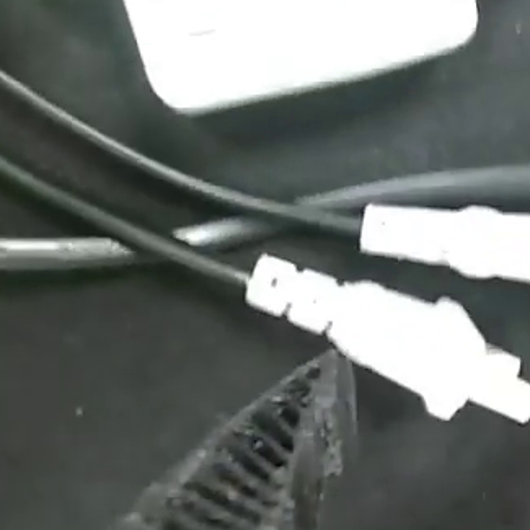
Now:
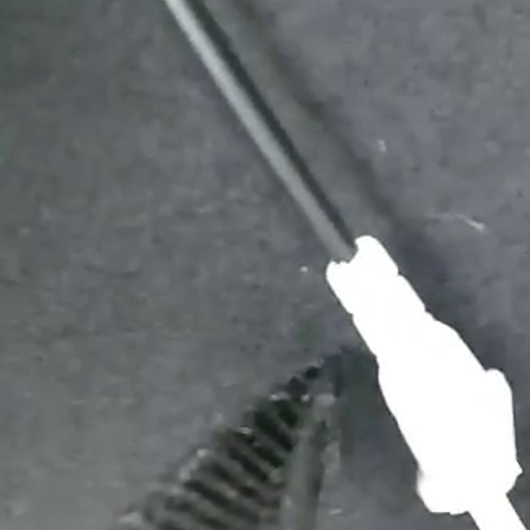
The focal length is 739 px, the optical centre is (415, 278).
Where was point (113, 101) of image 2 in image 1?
out of view
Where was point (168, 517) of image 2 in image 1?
on the gripper
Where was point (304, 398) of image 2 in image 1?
on the gripper
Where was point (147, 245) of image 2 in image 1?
out of view
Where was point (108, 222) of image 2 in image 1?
out of view
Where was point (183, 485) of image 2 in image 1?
on the gripper
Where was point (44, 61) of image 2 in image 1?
out of view
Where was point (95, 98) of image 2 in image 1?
out of view
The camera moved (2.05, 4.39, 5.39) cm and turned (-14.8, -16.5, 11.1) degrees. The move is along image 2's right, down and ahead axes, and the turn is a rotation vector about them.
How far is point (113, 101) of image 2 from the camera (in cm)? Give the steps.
In image 1: out of view, so can't triangulate
Depth by eye: about 10.4 cm
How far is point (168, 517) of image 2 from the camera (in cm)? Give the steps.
In image 1: it moves with the camera, so can't triangulate
Depth by eye: about 9.0 cm
